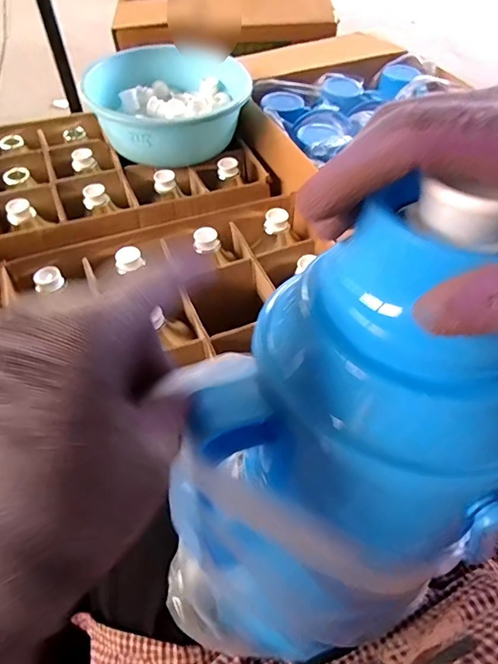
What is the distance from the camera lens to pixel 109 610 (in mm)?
413

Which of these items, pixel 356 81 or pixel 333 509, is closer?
pixel 333 509

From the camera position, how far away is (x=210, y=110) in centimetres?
106.6

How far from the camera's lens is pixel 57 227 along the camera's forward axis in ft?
3.039

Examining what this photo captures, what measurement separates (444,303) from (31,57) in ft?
7.914

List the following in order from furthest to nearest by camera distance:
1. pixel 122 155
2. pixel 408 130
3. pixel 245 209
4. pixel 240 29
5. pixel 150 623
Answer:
pixel 240 29 > pixel 122 155 > pixel 245 209 > pixel 150 623 > pixel 408 130

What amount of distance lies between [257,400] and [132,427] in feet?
0.256

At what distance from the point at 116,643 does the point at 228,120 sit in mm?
1019

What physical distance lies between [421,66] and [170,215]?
2.586 feet

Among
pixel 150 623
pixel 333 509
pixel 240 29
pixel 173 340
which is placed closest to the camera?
pixel 333 509

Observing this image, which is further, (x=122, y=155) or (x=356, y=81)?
(x=356, y=81)

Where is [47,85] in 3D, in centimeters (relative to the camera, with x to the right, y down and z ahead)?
(-89.1, -109.1, 206.1)

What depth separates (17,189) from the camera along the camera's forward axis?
1013mm

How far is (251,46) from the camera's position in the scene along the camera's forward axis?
146.8cm

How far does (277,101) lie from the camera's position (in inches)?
44.11

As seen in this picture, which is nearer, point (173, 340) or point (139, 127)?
point (173, 340)

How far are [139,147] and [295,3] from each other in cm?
100.5

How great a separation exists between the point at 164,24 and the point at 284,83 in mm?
573

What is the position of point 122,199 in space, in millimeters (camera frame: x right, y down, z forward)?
(-294, -306, 1076)

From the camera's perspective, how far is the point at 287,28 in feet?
4.767

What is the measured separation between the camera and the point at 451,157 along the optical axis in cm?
15.1

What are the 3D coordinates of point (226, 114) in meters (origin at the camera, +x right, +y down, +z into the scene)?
(-0.052, -0.498, 1.064)

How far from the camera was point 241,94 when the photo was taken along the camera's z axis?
1115 millimetres
